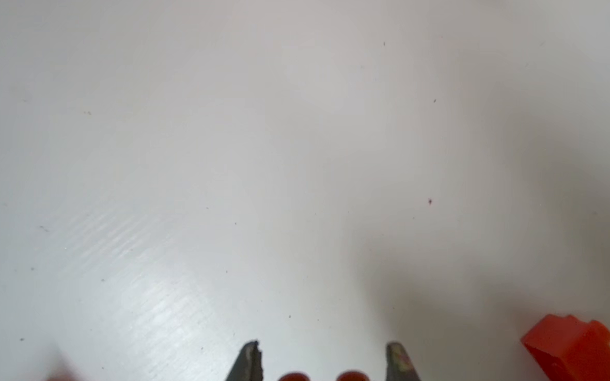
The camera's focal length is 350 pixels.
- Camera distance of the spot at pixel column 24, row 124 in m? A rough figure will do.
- 0.21 m.
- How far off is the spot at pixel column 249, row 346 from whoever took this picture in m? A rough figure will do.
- 0.09 m.
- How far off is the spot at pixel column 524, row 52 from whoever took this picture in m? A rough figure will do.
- 0.20 m.
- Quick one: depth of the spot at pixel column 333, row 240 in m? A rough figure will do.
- 0.18 m.
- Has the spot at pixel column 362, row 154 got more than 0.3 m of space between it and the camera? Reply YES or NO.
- NO.
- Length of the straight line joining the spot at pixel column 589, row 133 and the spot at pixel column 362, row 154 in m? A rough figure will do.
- 0.13 m.
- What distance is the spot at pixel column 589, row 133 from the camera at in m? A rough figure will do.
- 0.19 m.
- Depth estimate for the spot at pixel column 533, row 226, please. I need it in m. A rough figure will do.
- 0.18 m.
